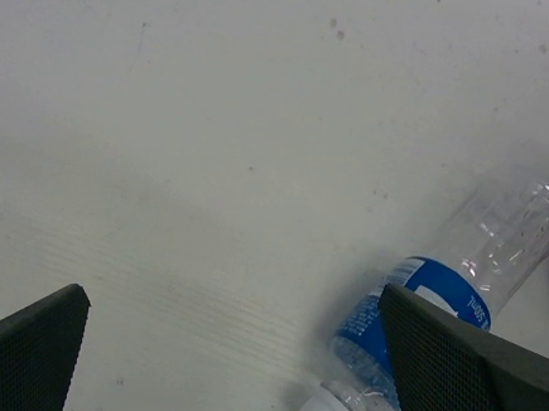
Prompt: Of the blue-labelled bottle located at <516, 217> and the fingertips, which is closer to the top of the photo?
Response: the blue-labelled bottle located at <516, 217>

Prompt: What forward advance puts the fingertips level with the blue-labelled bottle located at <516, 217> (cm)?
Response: 15.6

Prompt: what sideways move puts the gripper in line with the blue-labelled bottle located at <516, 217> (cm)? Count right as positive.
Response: 19.1

